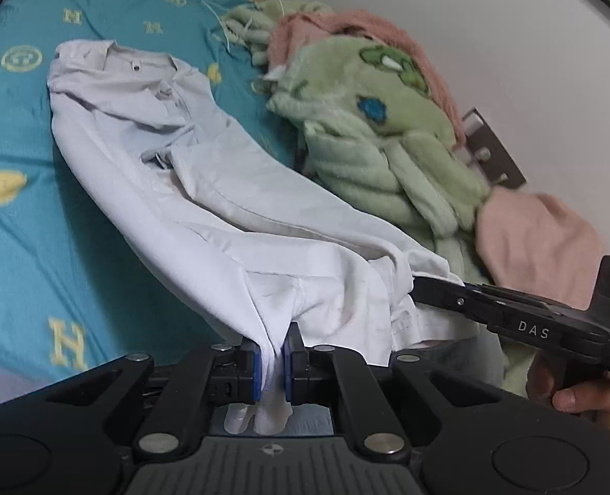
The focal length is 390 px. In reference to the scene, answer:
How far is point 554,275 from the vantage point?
56.7cm

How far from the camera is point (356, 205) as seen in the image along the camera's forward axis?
0.630m

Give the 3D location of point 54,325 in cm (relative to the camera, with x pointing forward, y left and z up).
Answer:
(31.3, 24.3, -7.8)

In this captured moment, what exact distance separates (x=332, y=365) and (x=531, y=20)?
1.112 m

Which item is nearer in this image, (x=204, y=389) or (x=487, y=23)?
(x=204, y=389)

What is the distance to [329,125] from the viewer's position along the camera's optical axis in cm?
62.7

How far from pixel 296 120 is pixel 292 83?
8.8cm

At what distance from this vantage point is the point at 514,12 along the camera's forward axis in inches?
31.68

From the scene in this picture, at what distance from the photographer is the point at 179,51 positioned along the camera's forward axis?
69.5cm

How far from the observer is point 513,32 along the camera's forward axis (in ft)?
2.684

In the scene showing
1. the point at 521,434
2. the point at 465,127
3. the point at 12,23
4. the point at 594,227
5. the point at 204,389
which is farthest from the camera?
the point at 465,127

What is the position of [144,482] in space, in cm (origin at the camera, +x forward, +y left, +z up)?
(4.8, 2.4, -3.7)

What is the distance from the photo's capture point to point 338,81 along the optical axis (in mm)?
673

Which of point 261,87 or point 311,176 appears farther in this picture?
point 261,87

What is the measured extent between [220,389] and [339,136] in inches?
23.28

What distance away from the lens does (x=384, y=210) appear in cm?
61.9

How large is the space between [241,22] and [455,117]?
0.617 meters
